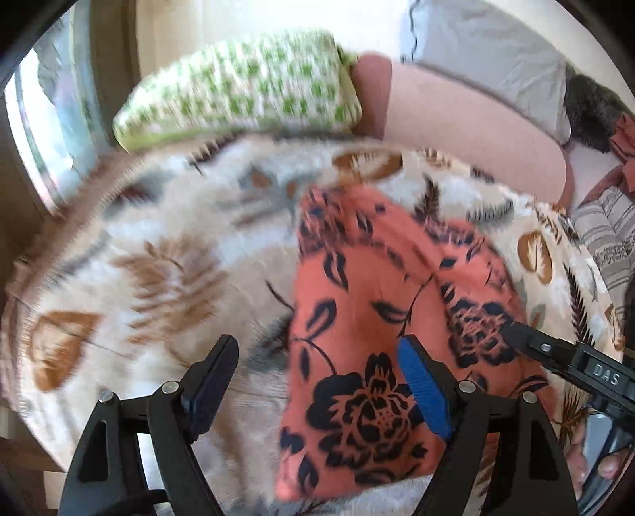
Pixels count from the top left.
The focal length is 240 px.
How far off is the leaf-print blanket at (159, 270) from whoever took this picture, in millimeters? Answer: Roughly 218 mm
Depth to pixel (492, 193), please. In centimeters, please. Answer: Roughly 40.9 cm
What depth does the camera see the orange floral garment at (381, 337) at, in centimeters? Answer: Roughly 14.6 cm
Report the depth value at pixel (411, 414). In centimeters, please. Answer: Roughly 12.0 cm
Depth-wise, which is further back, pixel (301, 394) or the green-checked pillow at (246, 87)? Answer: The green-checked pillow at (246, 87)
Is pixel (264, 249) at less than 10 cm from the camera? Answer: No
